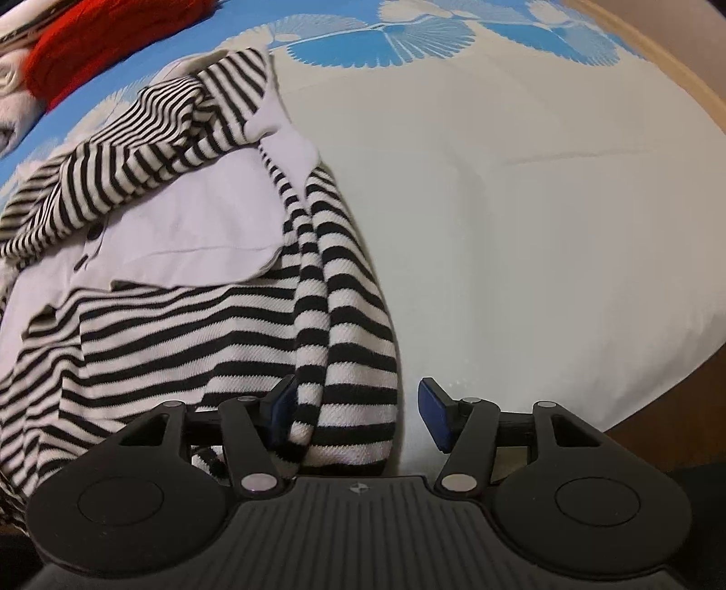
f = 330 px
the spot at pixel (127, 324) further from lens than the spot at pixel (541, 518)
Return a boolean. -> true
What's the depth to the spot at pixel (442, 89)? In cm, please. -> approximately 28 cm
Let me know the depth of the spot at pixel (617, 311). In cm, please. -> approximately 17 cm
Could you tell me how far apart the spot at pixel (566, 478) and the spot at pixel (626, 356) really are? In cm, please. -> approximately 16 cm
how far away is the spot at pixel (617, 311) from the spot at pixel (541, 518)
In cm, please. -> approximately 18 cm
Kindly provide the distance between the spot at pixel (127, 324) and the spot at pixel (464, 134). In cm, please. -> approximately 29 cm
